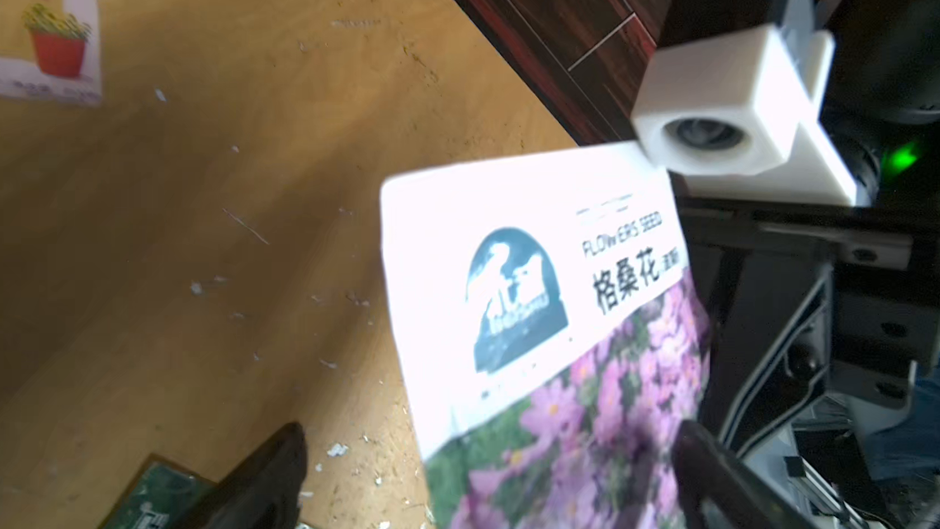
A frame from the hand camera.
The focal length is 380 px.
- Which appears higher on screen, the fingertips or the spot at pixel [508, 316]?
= the spot at pixel [508, 316]
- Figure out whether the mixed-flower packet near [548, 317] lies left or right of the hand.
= right
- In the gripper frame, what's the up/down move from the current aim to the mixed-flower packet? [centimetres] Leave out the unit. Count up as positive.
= 3
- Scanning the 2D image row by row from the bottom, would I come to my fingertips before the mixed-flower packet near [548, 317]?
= yes
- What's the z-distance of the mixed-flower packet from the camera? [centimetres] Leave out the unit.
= 8
